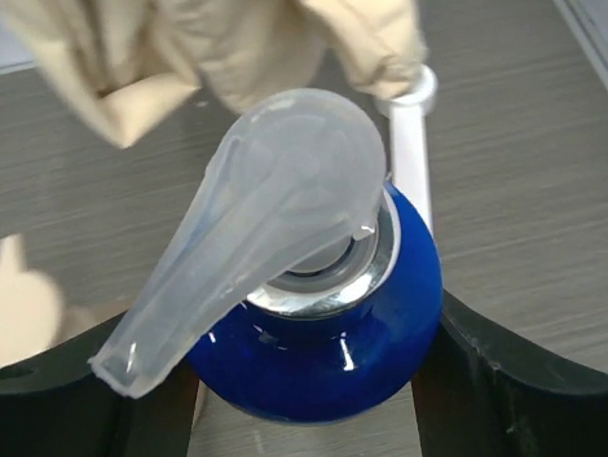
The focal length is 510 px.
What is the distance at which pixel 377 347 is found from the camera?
0.096m

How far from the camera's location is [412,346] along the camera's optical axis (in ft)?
0.321

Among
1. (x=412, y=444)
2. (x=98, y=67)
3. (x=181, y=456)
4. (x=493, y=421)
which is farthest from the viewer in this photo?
(x=412, y=444)

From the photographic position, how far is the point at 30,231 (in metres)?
0.476

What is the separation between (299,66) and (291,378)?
0.255 m

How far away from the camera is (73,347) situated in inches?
3.55

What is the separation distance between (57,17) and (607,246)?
0.421 meters

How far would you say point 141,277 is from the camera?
443 mm

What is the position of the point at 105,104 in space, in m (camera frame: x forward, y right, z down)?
(0.266, -0.104, -0.065)

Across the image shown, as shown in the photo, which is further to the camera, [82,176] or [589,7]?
[589,7]

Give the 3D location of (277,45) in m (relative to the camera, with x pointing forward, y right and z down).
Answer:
(0.279, -0.015, -0.101)

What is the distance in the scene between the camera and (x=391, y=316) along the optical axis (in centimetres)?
9.7

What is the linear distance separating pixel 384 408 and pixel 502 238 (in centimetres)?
17.2

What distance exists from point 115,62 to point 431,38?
38.0 cm

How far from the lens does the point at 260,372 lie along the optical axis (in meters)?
0.095

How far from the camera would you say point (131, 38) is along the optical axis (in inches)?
9.65

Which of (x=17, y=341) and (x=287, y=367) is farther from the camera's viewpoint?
(x=17, y=341)

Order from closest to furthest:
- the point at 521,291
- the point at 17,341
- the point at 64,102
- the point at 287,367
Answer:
the point at 287,367, the point at 17,341, the point at 521,291, the point at 64,102

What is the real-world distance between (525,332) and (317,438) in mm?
178

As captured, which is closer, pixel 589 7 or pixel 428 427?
pixel 428 427

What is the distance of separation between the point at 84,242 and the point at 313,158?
447mm

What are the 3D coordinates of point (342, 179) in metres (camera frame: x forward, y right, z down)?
(0.067, 0.005, -0.006)

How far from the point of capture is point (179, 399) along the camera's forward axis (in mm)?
113
